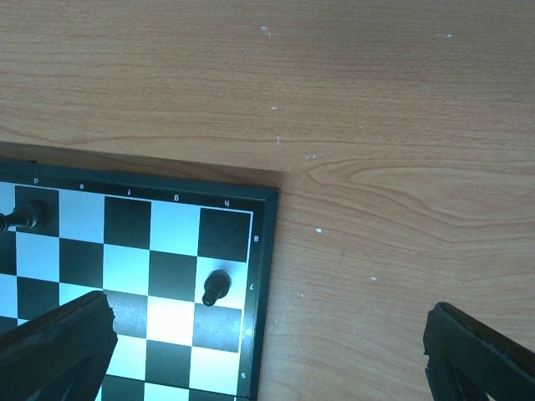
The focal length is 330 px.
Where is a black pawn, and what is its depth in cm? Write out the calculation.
Position in the image: (218, 283)
Edge pixels: (206, 280), (223, 297)
Size in the image = √((223 - 206)² + (297 - 280)²) = 24 px
True size ≈ 1.5 cm
Distance from the camera = focal length × true size / size in the image = 330 × 1.5 / 24 = 20.6 cm
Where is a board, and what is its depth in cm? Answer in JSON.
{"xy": [140, 238], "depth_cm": 20.9}
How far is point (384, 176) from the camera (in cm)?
20.3
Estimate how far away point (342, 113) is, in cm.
20.0
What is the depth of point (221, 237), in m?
0.203
